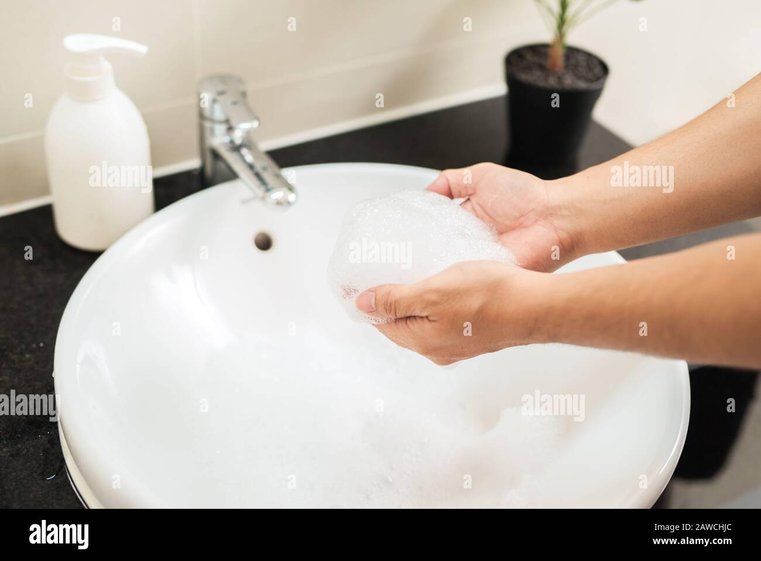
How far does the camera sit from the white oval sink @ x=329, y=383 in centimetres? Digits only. 96.3
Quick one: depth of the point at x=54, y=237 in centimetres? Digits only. 98.2
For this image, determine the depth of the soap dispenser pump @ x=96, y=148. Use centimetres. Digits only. 89.3
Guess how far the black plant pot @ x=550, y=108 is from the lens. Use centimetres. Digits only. 107.3
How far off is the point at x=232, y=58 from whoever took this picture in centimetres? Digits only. 102.3
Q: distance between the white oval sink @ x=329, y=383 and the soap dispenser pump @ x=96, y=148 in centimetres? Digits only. 26.9
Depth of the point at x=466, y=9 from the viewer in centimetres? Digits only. 114.0
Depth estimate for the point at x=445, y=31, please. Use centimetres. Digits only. 114.1
